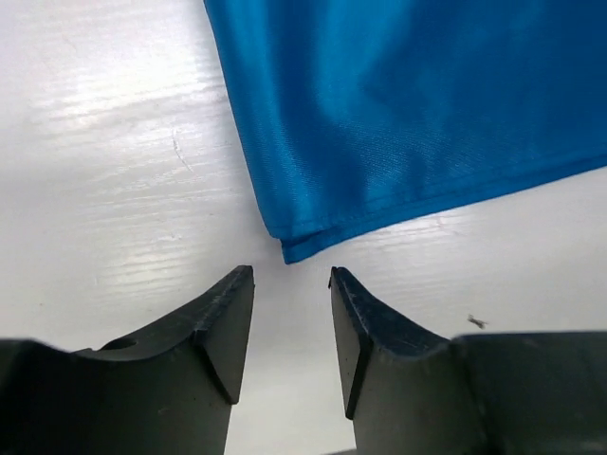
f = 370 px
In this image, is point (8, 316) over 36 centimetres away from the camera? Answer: No.
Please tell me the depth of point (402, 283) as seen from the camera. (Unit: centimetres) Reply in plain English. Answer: It's about 19.5 centimetres away.
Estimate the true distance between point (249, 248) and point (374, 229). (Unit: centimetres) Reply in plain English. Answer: 6.1 centimetres
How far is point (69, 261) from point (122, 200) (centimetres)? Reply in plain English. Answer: 3.9 centimetres
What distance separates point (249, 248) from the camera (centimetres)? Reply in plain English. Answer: It's roughly 18.1 centimetres from the lens.
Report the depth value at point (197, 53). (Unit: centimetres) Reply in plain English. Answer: About 15.6 centimetres from the camera.
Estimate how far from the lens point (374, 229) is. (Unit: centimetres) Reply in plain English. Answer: Roughly 18.1 centimetres from the viewpoint.
